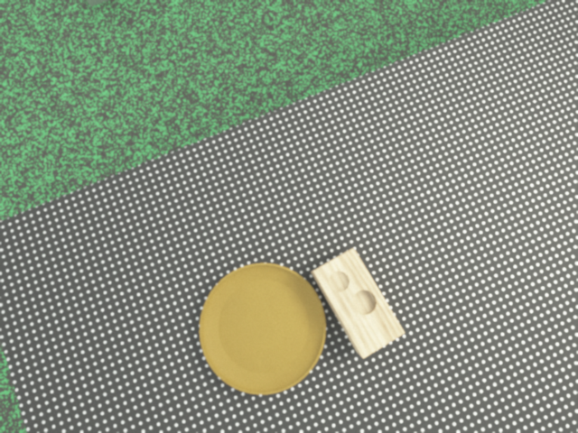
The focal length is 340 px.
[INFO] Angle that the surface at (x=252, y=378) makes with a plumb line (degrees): 68°
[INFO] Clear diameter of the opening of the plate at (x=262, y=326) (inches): 8 inches
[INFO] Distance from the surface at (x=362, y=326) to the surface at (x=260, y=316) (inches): 6 inches
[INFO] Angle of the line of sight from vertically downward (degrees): 10°
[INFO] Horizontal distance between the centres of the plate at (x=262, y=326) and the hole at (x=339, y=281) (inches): 5 inches
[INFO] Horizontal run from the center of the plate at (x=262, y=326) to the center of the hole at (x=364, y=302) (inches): 6 inches
